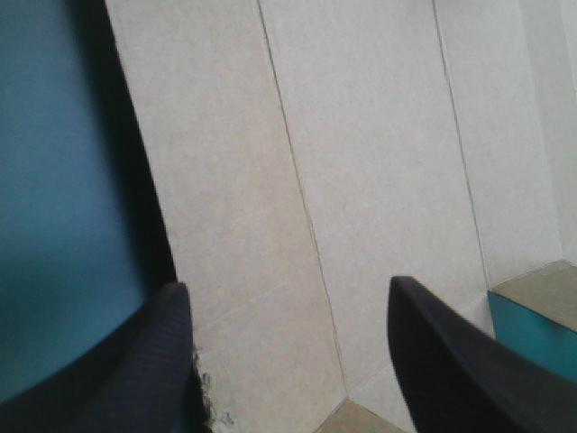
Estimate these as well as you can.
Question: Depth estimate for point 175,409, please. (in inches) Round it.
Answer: 4 inches

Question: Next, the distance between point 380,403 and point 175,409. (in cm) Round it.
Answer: 22 centimetres

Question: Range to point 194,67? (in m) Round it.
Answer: 0.22 metres

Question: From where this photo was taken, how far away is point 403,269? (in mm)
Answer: 309 millimetres

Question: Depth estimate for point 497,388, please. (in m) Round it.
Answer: 0.07 metres

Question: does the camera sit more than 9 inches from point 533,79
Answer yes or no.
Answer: yes

